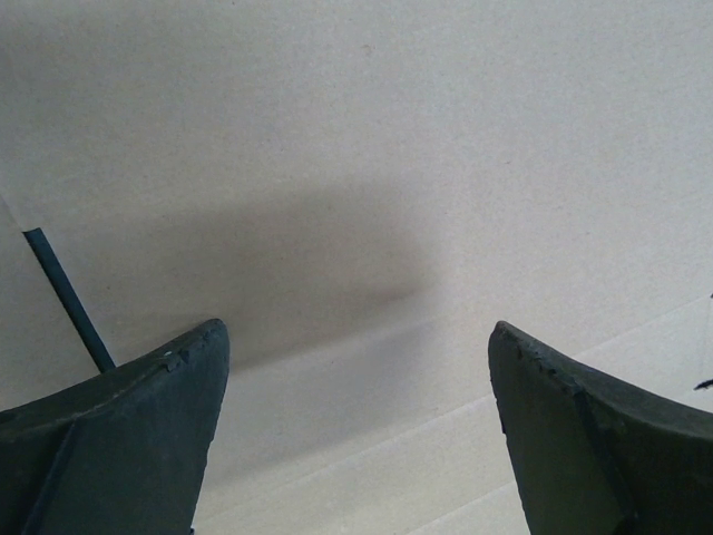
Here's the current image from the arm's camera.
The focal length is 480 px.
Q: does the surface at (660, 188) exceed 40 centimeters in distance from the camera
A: no
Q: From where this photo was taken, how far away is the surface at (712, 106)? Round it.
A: 19 centimeters
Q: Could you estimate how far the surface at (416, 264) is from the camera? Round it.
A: 17 centimeters
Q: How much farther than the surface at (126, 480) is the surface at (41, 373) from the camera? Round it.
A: 5 centimeters
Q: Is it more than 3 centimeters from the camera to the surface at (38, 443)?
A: yes
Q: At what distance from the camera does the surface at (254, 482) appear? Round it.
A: 18 centimeters
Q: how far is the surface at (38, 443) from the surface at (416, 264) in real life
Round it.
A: 12 centimeters
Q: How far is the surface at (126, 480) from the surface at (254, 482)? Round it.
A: 10 centimeters
